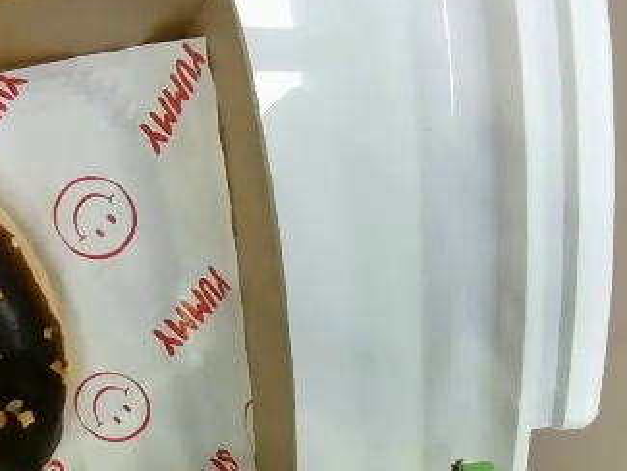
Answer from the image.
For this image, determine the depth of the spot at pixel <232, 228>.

138 mm.

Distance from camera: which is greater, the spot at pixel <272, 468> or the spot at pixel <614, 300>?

The spot at pixel <614, 300>.

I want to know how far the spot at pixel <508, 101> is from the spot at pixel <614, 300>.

66 mm.

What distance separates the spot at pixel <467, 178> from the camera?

145 mm.

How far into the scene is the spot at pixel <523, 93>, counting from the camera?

129 mm.

